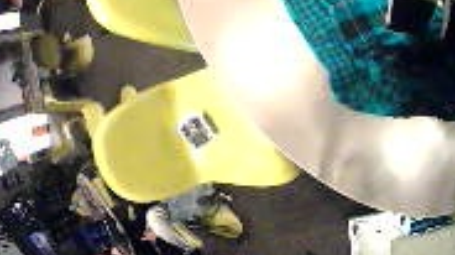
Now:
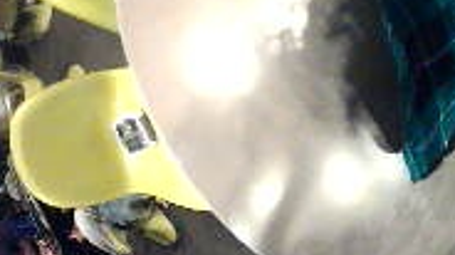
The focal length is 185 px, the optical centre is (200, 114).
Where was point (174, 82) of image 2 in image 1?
[241, 71]
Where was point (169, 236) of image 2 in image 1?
[234, 228]
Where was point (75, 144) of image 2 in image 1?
[149, 147]
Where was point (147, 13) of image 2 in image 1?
[214, 33]
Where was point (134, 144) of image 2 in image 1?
[200, 140]
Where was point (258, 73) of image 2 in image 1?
[290, 55]
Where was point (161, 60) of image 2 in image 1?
[231, 60]
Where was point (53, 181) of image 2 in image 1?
[135, 180]
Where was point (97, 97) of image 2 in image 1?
[162, 105]
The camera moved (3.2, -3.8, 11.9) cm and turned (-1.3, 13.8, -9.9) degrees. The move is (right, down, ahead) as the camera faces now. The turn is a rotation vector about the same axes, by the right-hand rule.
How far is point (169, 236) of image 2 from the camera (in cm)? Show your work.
Match in image 1: (234, 228)
Lens distortion: too large to triangulate
Depth by eye ≈ 131.9 cm
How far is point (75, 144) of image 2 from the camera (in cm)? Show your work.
Match in image 1: (149, 147)
Lens distortion: too large to triangulate
Depth by eye ≈ 57.9 cm
